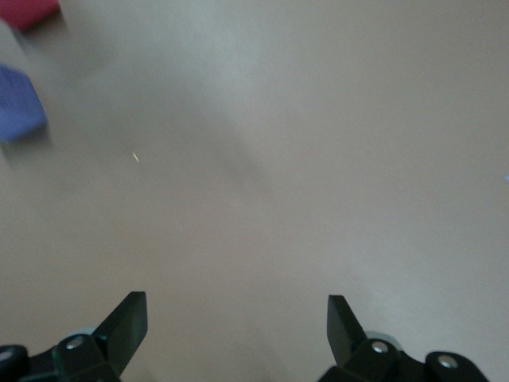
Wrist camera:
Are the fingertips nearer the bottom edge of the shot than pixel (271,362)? No.
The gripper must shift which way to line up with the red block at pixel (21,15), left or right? Left, judging by the image.
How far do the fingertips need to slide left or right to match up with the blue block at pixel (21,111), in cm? Approximately 23.8 cm to the left.
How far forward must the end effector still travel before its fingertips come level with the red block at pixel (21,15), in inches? 7.7 in or so.
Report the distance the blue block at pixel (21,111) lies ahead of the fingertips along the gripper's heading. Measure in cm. 17.0 cm along the approach axis.
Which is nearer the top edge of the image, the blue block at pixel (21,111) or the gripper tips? The blue block at pixel (21,111) is closer to the top edge than the gripper tips.
